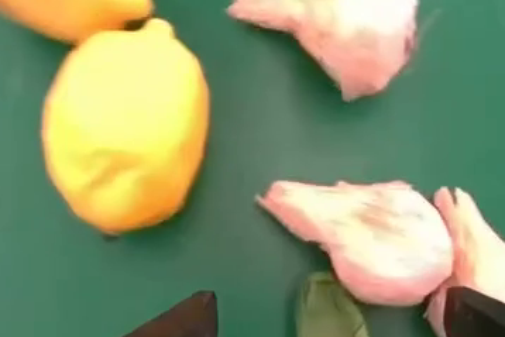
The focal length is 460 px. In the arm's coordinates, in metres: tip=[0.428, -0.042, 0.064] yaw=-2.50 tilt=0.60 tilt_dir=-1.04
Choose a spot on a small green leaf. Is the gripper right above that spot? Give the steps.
Small green leaf: at (332, 336)
Where the gripper would land: (293, 326)
Gap right in the image ≈ 0.014 m
Gap up in the image ≈ -0.004 m
Image right, in the arm's axes = (cos(yaw), sin(yaw)) = (cos(-2.50), sin(-2.50)) = (-0.801, -0.598)
Image up, in the arm's axes = (-sin(yaw), cos(yaw)) = (0.598, -0.801)
Move = gap right × image right + gap up × image up = 0.014 × (-0.801, -0.598) + (-0.004) × (0.598, -0.801) = (-0.014, -0.005) m
Goal = tip + move = (0.428, -0.042) + (-0.014, -0.005) = (0.414, -0.047) m
Distance to move = √((-0.014)² + (-0.005)²) = 0.015 m
Lined up (within 0.02 m)? 0.015 < 0.02, so yes
